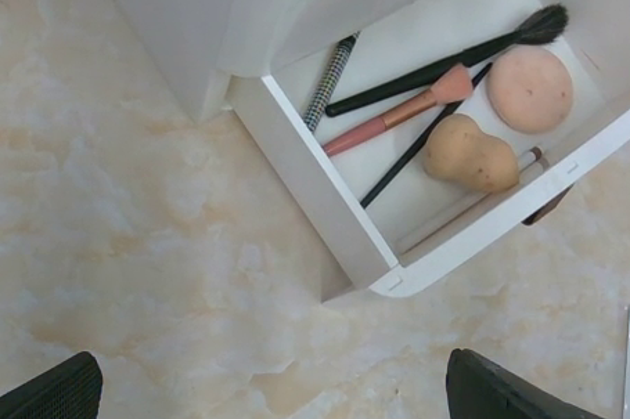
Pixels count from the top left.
If each half of the frame held a separate inventory, which half's inventory, right or left, would be missing the pink brush at (452, 87)?
A) right
B) left
B)
Moving your eyes downward from the top of the picture, which do you hit first: the black brush at (546, 24) or the pink brush at (452, 87)?
A) the pink brush
B) the black brush
B)
If the hand sits mid-frame, which side of it, left or right, has less room to spare because of the pink brush at (452, 87)?
A) right
B) left
A)
If you slide a card upward over the picture from the bottom, which of the pink brush at (452, 87) or the black brush at (546, 24) disappears sooner?
A) the pink brush
B) the black brush
A)
